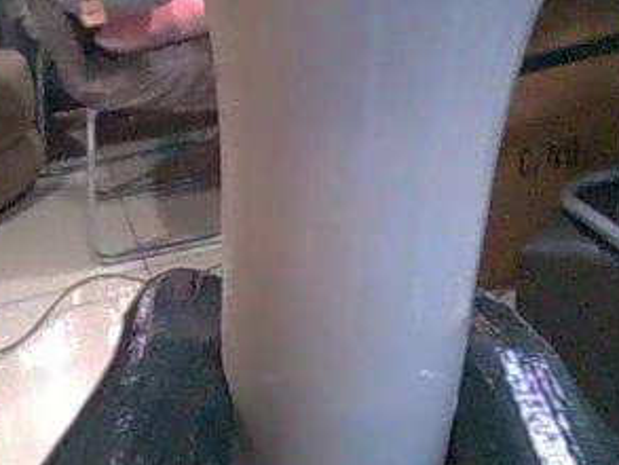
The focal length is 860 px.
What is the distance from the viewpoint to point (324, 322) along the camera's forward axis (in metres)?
0.063

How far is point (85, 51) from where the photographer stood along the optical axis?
151.5 cm

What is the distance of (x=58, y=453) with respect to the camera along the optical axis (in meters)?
0.066

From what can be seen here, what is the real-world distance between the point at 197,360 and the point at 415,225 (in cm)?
2.2

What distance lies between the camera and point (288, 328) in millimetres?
65

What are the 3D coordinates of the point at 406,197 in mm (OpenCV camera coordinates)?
(7, -2, 60)

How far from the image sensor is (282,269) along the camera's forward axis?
0.206 ft

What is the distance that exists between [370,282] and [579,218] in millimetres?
1044

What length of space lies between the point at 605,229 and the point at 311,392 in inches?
39.52

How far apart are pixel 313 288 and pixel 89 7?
1475mm

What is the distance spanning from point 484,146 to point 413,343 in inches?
0.61

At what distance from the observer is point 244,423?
2.78 inches

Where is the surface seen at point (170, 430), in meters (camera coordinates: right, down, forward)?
(-0.010, 0.014, 0.062)

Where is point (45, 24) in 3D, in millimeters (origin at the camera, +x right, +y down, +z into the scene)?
(-464, -365, 1479)

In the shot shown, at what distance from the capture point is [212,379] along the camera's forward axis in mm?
69

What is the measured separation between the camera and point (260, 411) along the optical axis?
0.226 ft

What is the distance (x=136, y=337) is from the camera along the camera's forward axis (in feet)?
0.246
